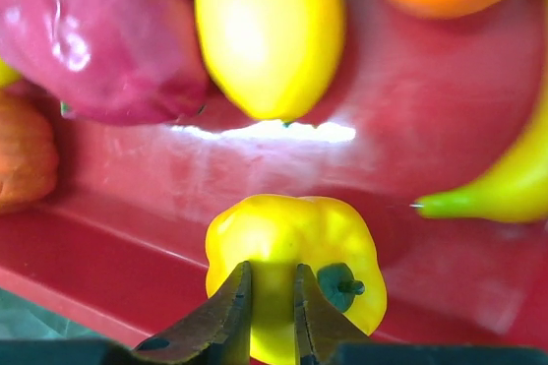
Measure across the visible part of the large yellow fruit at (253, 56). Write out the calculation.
Actual span ≈ 6.3 cm
Edges: (203, 56), (339, 56)
Apparent span = 339 − 203 = 136 px
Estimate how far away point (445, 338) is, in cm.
22.2
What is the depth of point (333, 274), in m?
0.158
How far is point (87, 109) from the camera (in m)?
0.178
